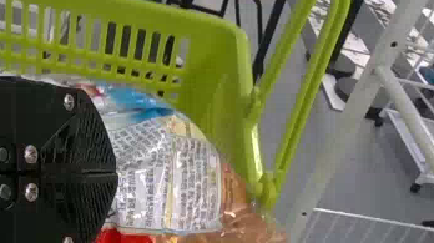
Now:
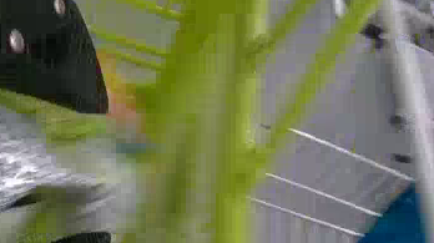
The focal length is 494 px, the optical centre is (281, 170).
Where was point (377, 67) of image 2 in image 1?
[384, 143]
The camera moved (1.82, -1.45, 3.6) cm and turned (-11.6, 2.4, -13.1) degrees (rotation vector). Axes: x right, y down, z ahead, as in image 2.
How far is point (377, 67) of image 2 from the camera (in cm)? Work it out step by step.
In image 1: (384, 143)
Lens distortion: small
Without the rotation = (384, 143) rotated by (11.6, -2.4, 13.1) degrees = (380, 64)
Shift in x = 380 - 377 = 3 px, too small to triangulate
Estimated depth ≈ 229.1 cm
